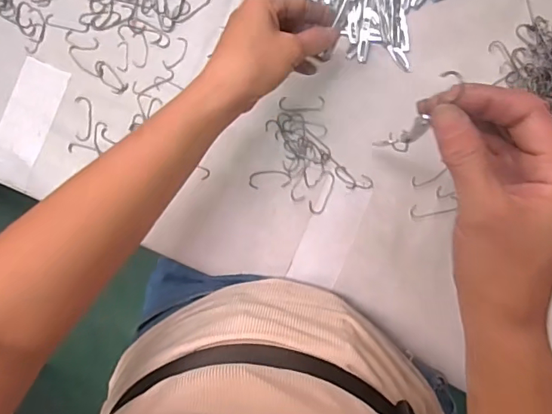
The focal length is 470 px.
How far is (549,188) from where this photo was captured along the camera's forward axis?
20.3 centimetres

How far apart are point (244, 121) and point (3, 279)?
242 mm

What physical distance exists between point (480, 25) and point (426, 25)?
5.3cm

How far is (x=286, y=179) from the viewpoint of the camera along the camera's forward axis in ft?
1.476

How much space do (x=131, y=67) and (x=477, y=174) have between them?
0.353 meters

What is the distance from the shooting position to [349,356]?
1.142 ft

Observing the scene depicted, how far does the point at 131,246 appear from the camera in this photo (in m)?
0.322

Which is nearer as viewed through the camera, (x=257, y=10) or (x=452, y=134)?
(x=452, y=134)

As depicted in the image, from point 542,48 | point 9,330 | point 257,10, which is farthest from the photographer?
point 542,48

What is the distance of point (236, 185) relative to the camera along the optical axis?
452mm

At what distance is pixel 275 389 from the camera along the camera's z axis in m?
0.295

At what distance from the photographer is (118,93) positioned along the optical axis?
17.77 inches

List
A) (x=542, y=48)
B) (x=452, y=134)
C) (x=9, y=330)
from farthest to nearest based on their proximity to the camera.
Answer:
(x=542, y=48) > (x=9, y=330) > (x=452, y=134)

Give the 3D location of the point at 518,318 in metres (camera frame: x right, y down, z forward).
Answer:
(0.110, 0.050, 0.215)

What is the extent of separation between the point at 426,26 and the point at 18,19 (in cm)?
39.1

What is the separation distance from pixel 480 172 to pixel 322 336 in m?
0.190

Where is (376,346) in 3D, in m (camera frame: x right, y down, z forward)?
(0.081, 0.110, 0.387)

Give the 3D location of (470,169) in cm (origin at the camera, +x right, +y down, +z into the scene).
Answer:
(8.9, -1.7, 21.2)

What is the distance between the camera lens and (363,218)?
1.480 ft

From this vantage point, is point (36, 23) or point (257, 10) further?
point (36, 23)

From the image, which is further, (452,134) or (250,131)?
(250,131)

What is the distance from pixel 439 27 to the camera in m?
0.436

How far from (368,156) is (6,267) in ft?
1.004
